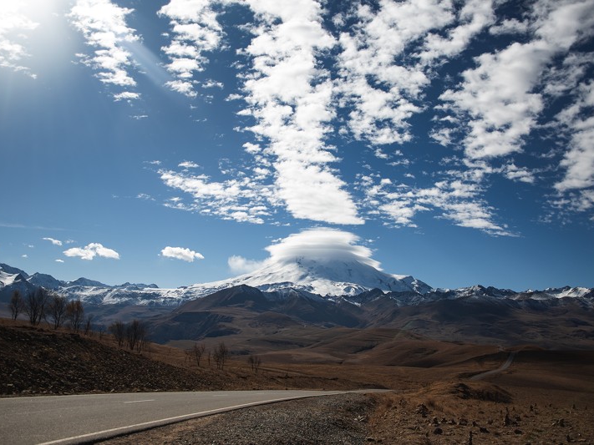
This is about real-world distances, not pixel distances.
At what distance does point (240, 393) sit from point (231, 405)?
13.1 m

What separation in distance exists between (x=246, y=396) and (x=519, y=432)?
19.0 metres

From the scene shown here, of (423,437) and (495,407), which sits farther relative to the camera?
(495,407)

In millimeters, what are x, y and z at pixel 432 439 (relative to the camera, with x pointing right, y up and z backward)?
(6107, -9811, -19351)

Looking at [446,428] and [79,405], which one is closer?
[79,405]

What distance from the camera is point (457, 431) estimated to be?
21.9 m

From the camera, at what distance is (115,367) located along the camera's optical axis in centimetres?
3623

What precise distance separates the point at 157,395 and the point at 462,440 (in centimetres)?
1845

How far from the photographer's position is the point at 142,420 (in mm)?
16467

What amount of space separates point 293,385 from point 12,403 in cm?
5546

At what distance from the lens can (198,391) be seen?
35.4m

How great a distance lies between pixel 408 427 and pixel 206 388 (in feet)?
81.0

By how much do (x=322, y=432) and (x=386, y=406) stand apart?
17822 millimetres

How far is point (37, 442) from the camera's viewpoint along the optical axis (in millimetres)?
11783

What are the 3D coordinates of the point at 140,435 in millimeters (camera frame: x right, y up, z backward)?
(-5138, -7015, -14136)

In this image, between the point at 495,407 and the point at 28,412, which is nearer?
the point at 28,412

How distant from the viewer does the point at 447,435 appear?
20582 millimetres

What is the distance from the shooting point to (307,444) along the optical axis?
628 inches

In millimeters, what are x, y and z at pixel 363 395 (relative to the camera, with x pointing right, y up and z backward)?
(6861, -17996, -44595)

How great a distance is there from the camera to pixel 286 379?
74.4 metres

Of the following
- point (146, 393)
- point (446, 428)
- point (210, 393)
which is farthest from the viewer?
point (210, 393)

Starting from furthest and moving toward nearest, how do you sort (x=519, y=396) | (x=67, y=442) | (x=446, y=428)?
(x=519, y=396)
(x=446, y=428)
(x=67, y=442)

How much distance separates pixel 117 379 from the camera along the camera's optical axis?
32.9 m
